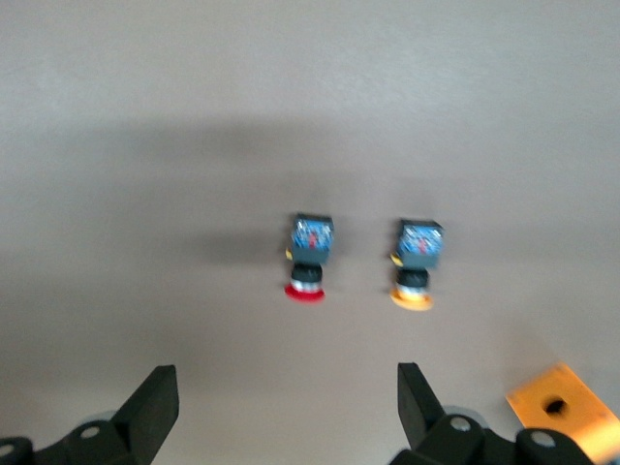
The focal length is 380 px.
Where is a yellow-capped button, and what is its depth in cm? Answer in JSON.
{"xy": [418, 263], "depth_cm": 32.7}
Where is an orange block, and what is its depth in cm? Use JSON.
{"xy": [560, 408], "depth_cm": 35.9}
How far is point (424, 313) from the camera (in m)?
0.375
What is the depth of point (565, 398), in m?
0.362
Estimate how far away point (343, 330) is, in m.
0.384
